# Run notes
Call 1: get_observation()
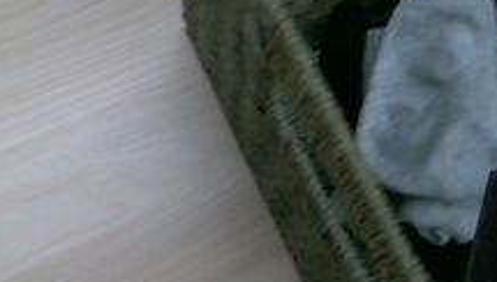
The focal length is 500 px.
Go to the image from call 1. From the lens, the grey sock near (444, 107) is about 7.3 inches away.
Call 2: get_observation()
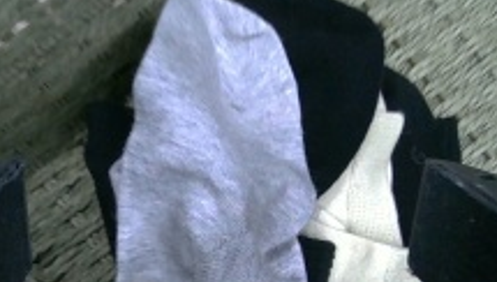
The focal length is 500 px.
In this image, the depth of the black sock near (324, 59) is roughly 7.5 inches.
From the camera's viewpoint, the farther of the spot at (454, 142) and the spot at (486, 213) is the spot at (454, 142).
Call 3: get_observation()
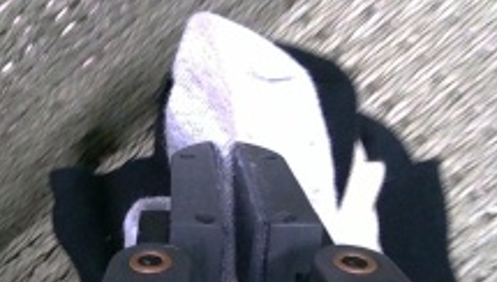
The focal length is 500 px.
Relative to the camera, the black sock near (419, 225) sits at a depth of 7.8 inches.
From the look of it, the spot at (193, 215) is 3.4 inches from the camera.
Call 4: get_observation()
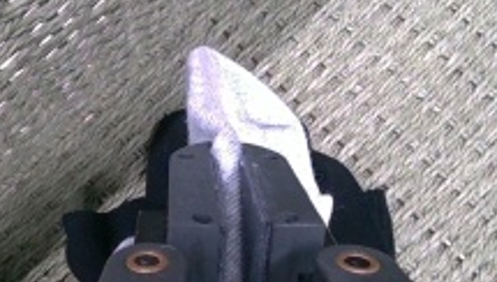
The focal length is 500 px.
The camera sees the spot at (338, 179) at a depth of 9.5 inches.
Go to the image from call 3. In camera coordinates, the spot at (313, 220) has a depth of 3.4 inches.
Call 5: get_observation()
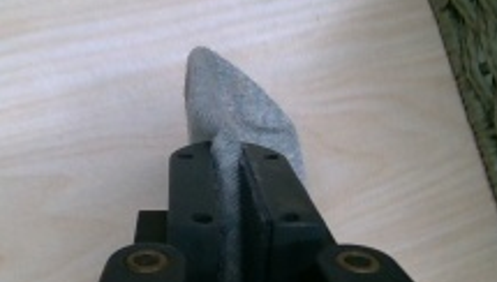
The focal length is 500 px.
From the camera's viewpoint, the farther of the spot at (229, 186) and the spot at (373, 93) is the spot at (373, 93).
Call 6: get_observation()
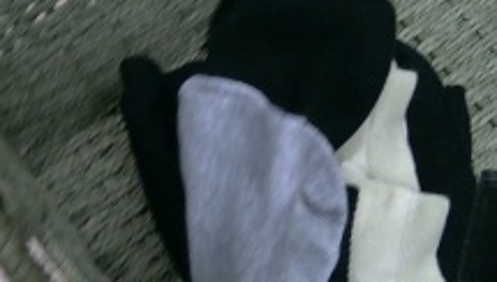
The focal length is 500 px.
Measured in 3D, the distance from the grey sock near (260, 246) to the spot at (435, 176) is 4.1 inches.
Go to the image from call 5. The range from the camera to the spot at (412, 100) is 8.1 inches.
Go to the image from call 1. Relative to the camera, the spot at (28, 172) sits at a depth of 10.0 inches.
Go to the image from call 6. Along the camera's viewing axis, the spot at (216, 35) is 9.1 inches out.
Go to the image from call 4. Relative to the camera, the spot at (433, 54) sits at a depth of 11.3 inches.
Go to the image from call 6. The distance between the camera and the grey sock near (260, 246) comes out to 5.4 inches.
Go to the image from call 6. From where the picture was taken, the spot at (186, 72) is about 8.2 inches away.
